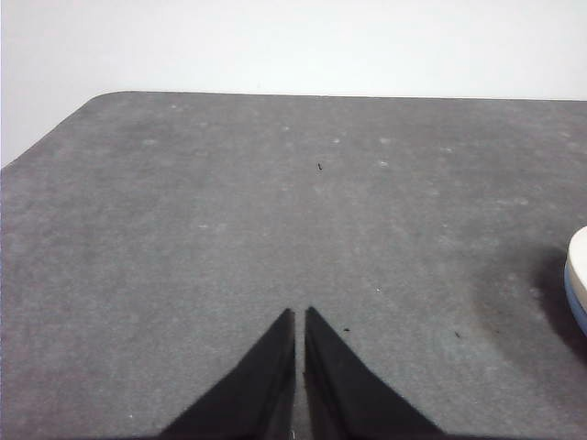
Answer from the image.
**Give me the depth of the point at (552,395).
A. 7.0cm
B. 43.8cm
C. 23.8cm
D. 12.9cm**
C

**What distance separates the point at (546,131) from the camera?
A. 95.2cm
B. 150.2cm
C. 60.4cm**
C

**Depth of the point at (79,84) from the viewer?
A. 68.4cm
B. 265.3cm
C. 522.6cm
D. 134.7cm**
A

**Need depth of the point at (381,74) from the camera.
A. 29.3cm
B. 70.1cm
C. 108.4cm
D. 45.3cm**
B

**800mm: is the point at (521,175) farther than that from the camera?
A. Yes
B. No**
B

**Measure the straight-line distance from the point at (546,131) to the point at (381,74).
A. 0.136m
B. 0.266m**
B

